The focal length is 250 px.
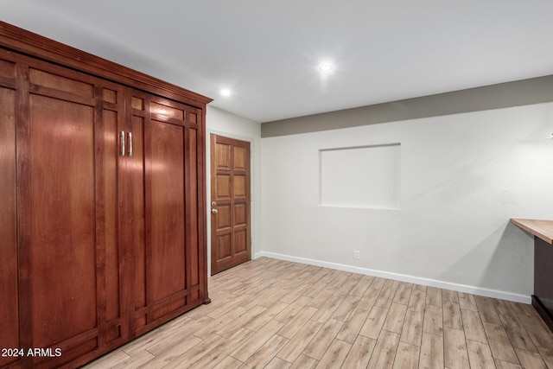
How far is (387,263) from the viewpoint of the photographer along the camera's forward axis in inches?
143

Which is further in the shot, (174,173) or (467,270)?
(467,270)

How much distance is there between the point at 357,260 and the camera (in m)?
3.87

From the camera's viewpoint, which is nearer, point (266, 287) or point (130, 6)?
point (130, 6)

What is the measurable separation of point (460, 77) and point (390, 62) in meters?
0.99

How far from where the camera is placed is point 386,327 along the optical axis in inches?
94.2

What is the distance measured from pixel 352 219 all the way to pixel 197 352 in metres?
2.75

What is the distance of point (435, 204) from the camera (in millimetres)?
3293

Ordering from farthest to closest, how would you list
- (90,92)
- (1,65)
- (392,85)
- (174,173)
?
(392,85), (174,173), (90,92), (1,65)

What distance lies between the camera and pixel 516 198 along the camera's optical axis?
2883 mm

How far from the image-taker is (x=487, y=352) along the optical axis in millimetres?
2029

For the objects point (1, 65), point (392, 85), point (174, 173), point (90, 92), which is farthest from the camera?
point (392, 85)

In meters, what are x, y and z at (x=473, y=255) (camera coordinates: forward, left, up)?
(3.08, -2.42, -0.87)

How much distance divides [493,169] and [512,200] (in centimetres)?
39

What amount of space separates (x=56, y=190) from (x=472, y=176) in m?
4.18

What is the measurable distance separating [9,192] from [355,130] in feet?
12.5

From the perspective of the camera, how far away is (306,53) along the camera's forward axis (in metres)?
2.22

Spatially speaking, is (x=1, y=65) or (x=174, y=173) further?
(x=174, y=173)

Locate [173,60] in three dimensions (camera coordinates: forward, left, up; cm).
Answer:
(234, 97, 117)

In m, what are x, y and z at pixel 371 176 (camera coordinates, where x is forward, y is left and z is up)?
(3.85, -1.47, 0.12)

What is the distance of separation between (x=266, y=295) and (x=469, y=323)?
212 centimetres

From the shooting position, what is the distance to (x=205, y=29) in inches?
73.6

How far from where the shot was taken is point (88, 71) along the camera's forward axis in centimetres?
190
